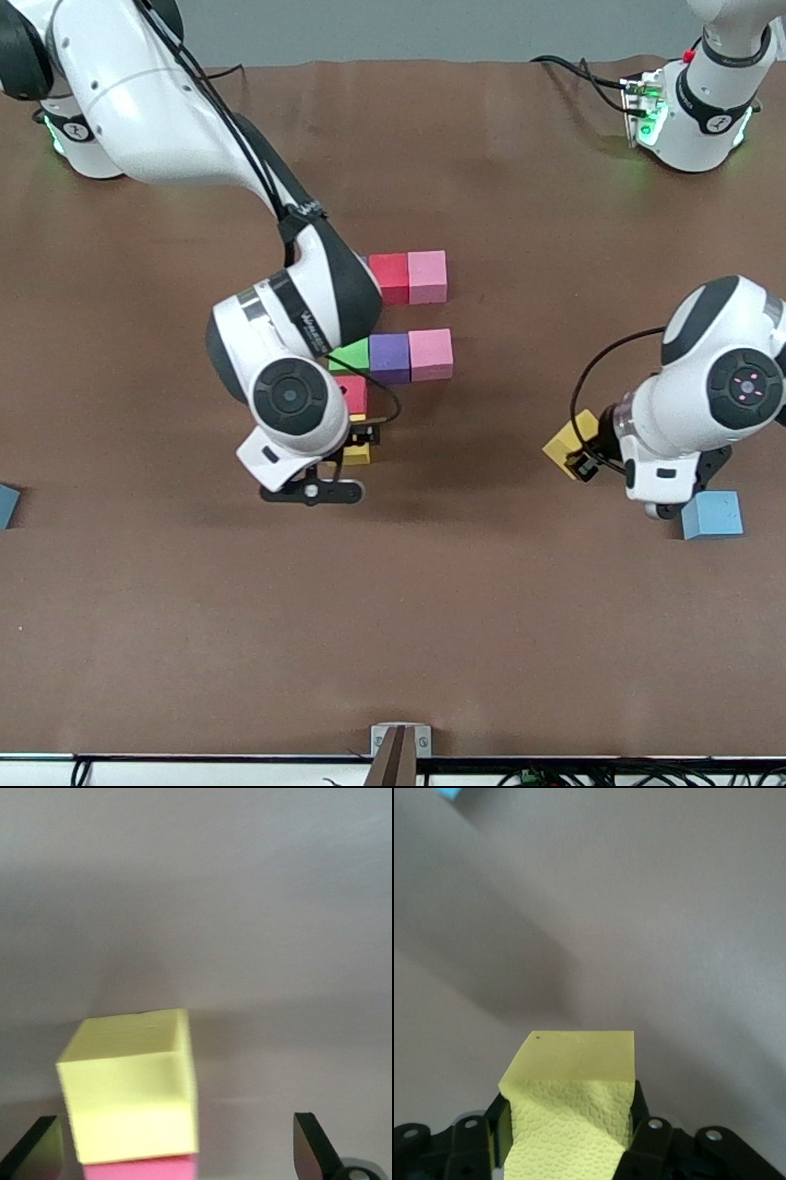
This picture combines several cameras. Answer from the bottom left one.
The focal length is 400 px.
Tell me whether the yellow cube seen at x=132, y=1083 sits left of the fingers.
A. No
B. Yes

B

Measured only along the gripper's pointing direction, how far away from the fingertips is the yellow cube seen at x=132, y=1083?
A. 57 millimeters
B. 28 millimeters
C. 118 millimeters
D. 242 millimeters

B

